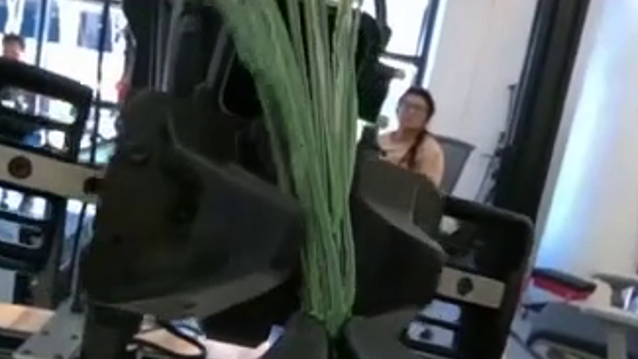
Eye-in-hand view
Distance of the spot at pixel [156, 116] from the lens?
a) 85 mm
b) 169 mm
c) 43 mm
b
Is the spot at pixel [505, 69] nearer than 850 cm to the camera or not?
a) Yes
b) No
a
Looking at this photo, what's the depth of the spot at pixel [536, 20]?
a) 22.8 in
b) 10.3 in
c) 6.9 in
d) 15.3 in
a
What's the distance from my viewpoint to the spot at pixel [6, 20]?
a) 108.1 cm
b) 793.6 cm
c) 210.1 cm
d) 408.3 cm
d
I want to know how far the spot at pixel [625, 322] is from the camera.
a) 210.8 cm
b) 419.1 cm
a
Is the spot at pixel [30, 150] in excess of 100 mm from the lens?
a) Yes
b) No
a
